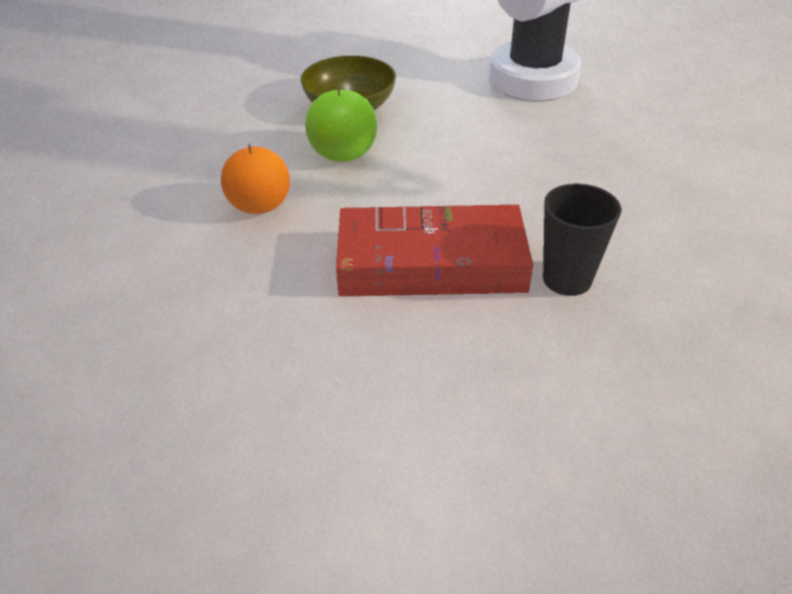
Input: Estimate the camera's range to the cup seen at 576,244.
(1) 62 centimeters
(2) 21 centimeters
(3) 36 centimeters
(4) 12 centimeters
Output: 1
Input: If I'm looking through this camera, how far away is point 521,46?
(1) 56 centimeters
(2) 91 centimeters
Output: 2
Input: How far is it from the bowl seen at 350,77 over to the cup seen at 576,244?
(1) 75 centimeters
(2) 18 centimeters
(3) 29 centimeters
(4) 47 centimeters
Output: 4
